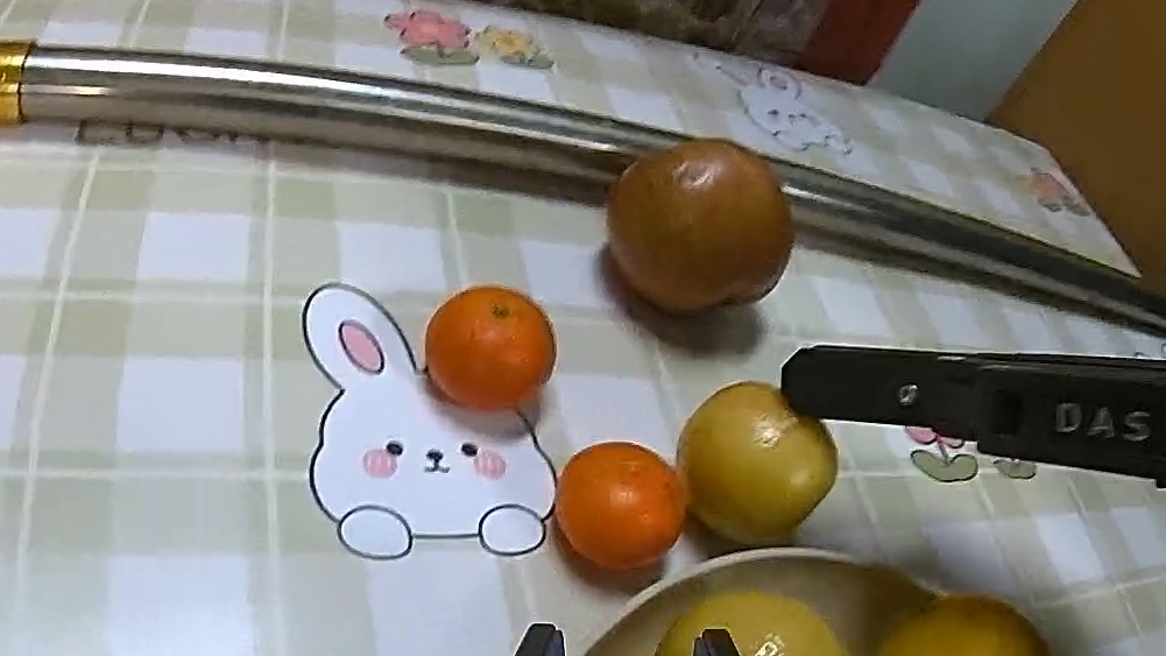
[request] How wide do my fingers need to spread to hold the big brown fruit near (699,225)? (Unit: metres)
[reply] 0.059 m wide.
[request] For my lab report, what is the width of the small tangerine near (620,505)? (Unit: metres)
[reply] About 0.033 m, judging by the image.
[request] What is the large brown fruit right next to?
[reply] It is next to the long shiny metal rod.
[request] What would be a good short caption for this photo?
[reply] Fruit on a bunny-patterned tablecloth
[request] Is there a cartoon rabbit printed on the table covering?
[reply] Yes, a white one
